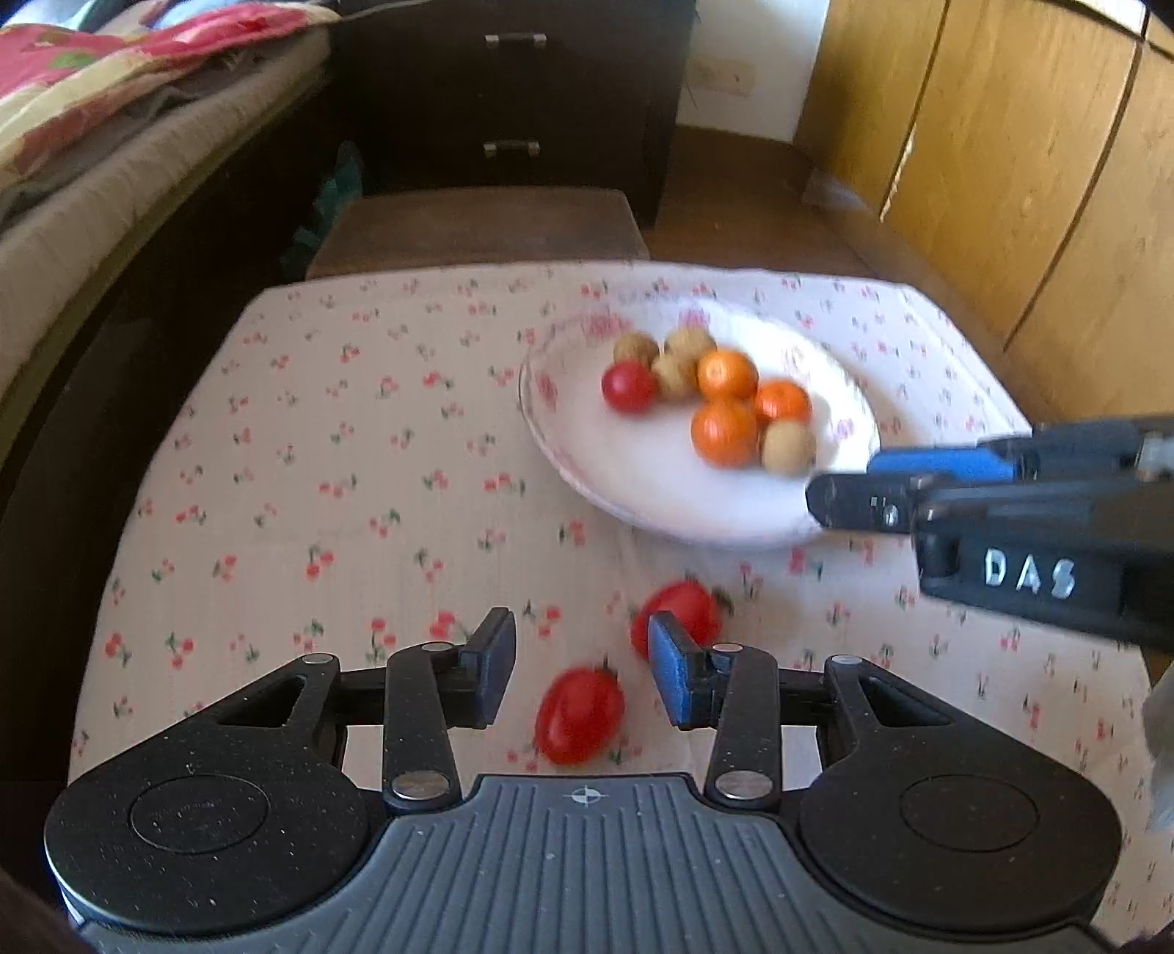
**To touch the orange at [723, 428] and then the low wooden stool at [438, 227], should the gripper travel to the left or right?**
Left.

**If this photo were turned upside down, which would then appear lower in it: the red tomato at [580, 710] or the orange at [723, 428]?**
The orange.

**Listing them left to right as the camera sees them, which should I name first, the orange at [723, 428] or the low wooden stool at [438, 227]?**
The low wooden stool.

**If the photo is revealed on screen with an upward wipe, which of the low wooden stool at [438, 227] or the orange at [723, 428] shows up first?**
The orange.

